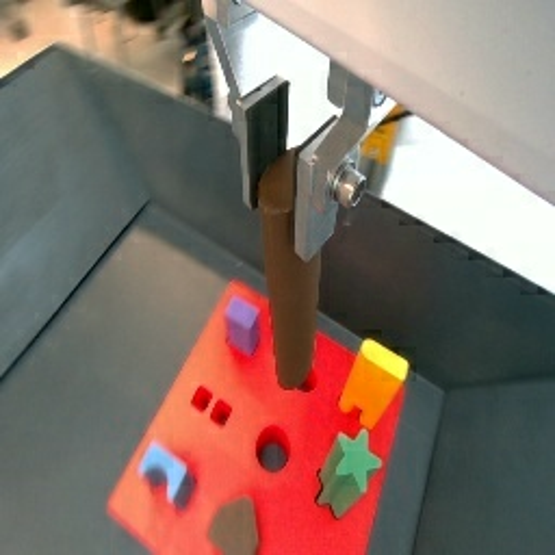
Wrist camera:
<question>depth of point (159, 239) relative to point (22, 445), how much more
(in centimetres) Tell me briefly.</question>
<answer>Relative to the camera, point (159, 239) is deeper than point (22, 445) by 14 cm.</answer>
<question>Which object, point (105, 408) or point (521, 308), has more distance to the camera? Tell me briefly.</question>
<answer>Seen from the camera, of point (105, 408) and point (521, 308) the further one is point (105, 408).</answer>
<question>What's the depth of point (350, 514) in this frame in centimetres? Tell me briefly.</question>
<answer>Point (350, 514) lies at roughly 32 cm from the camera.</answer>
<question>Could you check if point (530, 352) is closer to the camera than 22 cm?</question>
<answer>no</answer>
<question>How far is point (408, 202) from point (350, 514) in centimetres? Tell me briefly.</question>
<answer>The Euclidean distance from point (408, 202) to point (350, 514) measures 29 cm.</answer>
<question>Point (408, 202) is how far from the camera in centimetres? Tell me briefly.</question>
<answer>In this image, the depth of point (408, 202) is roughly 44 cm.</answer>
